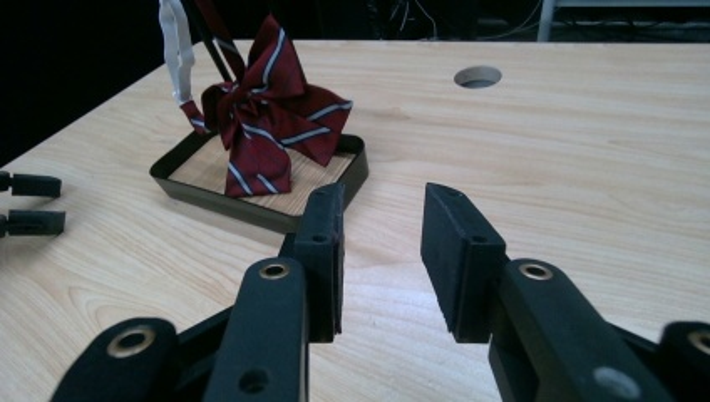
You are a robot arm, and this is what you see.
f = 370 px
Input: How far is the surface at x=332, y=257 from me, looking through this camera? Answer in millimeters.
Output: 74 mm.
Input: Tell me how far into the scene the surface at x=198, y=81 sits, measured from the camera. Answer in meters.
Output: 0.557 m.
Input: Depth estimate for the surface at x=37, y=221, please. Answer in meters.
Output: 0.334 m.
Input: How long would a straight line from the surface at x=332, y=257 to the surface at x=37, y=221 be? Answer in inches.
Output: 15.3 in.
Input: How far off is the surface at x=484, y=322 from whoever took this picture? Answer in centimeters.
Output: 7.9 cm.
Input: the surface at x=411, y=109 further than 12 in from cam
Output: Yes.
